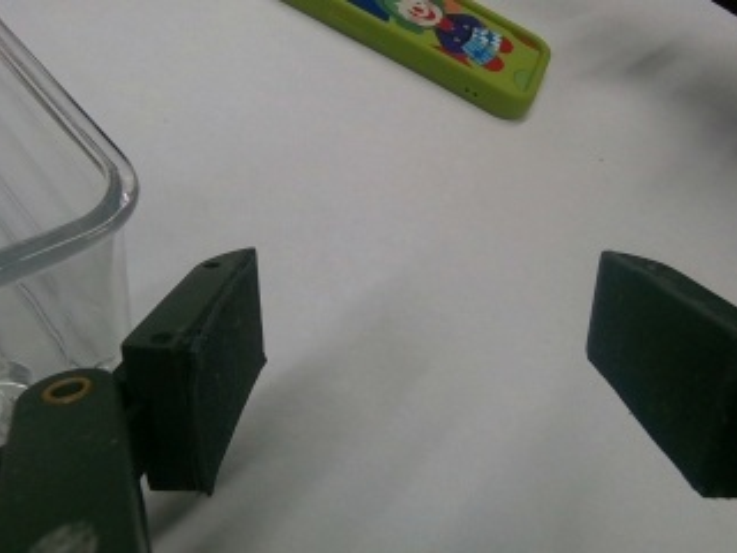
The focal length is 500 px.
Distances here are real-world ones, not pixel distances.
Q: distance between pixel (x=332, y=335) and pixel (x=355, y=346)?
0.8 cm
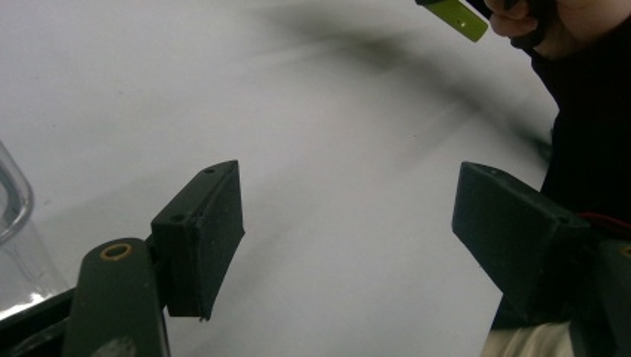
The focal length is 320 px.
Q: distance between pixel (x=508, y=264) and pixel (x=579, y=92)?
A: 30.5 cm
B: 7.1 cm
C: 14.7 cm
D: 3.4 cm
A
